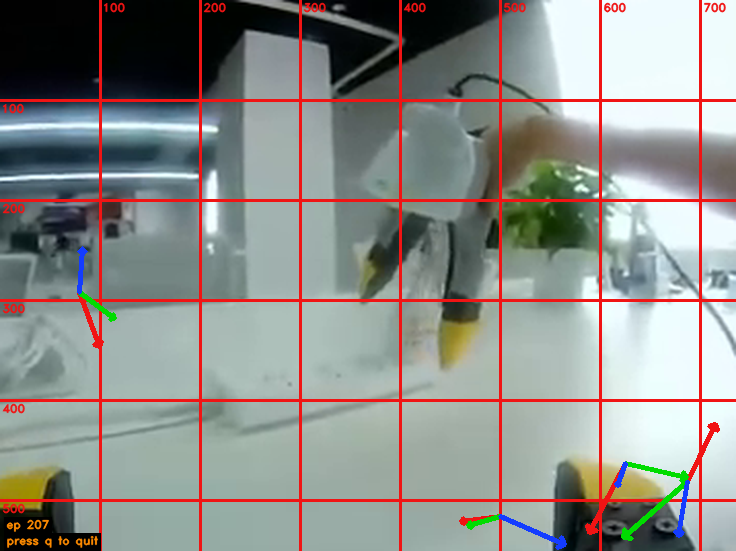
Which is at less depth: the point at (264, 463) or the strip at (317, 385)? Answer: point at (264, 463)
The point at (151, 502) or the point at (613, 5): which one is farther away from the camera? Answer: point at (613, 5)
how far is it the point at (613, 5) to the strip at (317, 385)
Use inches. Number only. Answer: 83.9
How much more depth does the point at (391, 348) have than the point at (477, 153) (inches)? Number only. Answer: 2.5
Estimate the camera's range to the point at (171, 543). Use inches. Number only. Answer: 6.0
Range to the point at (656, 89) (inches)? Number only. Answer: 55.6
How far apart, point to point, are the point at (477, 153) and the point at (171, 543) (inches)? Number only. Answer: 12.7
